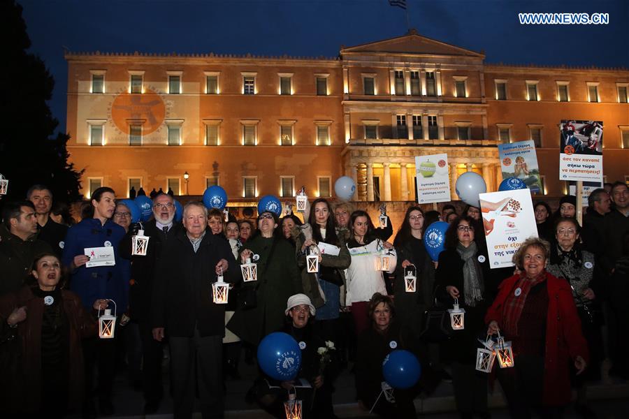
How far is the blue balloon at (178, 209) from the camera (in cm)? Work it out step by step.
Endpoints: (178, 200), (177, 222)
Physical span: about 34.9 cm
Span in pixels = sqrt((178 - 177)^2 + (222 - 200)^2) = 22 px
Focal length: about 480 px
Depth = focal length * physical span / span in pixels = 480 * 34.9 / 22 = 761.5 cm
